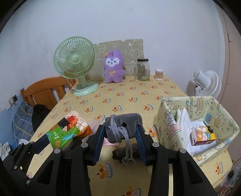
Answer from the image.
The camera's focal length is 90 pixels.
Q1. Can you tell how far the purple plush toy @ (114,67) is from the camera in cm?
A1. About 54.7 cm

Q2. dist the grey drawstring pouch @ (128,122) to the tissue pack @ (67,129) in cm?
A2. About 9.2 cm

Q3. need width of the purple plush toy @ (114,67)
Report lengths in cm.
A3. About 12.5 cm

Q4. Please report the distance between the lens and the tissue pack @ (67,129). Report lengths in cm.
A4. About 12.2 cm

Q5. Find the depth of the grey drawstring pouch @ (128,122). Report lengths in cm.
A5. About 11.1 cm

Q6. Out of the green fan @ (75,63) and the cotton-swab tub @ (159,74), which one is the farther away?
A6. The cotton-swab tub

